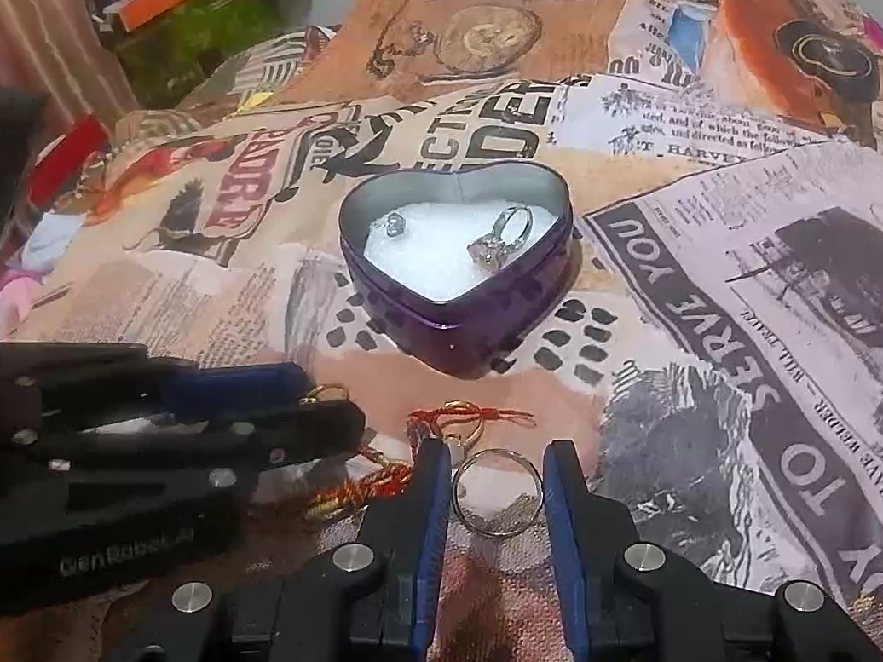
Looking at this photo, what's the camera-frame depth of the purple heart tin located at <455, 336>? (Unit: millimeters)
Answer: About 183 mm from the camera.
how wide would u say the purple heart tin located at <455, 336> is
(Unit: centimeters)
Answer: Best guess: 8.9 cm.
